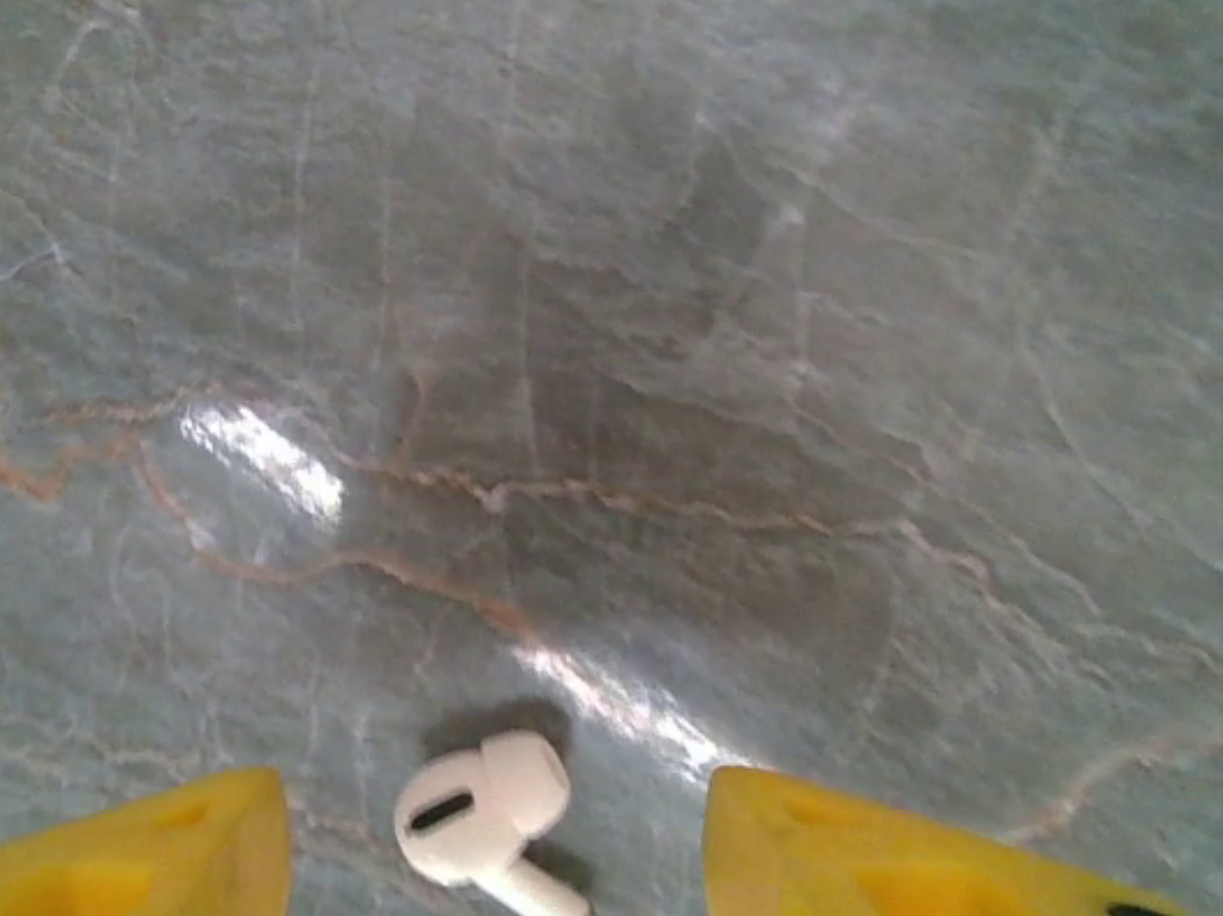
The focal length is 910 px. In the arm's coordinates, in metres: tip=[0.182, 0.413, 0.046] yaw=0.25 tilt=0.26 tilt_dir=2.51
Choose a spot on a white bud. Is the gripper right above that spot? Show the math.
White bud: at (486, 810)
Going straight down, the gripper lands at: (530, 684)
Offset right in the picture ≈ -0.004 m
Offset up in the picture ≈ -0.012 m
Picture right, in the arm's axes = (cos(yaw), sin(yaw)) = (cos(0.25), sin(0.25)) = (0.969, 0.247)
Picture up, in the arm's axes = (-sin(yaw), cos(yaw)) = (-0.247, 0.969)
Move = offset right × picture right + offset up × picture up = -0.004 × (0.969, 0.247) + (-0.012) × (-0.247, 0.969) = (-0.001, -0.013) m
Goal = tip + move = (0.182, 0.413) + (-0.001, -0.013) = (0.181, 0.400) m
Length of the move = √((-0.001)² + (-0.013)²) = 0.013 m
Lined up (within 0.02 m)? 0.013 < 0.02, so yes
